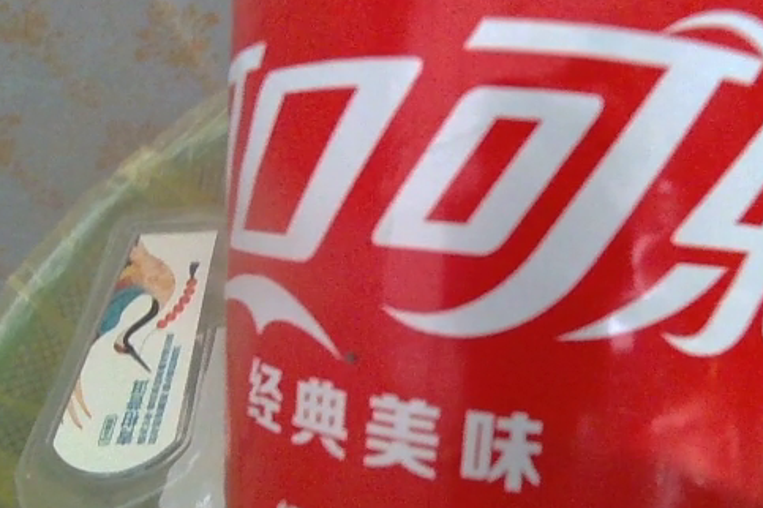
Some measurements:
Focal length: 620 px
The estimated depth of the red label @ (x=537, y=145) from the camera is 0.050 metres.
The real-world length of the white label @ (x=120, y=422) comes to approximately 0.075 metres.
